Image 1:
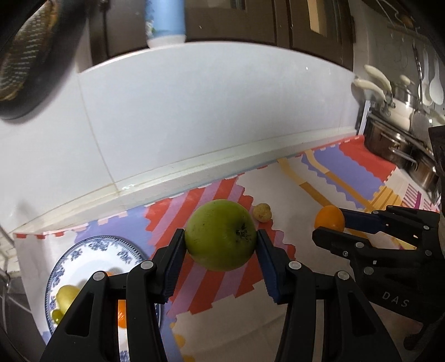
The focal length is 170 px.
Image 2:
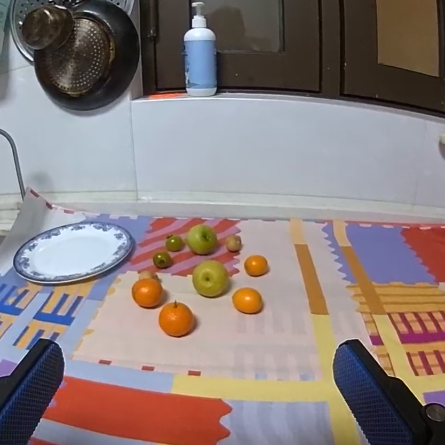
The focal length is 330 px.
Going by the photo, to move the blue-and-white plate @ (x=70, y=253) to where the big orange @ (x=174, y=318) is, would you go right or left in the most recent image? right
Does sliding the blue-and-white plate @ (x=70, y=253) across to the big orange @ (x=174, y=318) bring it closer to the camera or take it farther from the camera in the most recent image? closer
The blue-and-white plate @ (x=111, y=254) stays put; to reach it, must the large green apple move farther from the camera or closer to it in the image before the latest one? farther
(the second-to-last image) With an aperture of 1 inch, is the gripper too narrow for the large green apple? yes
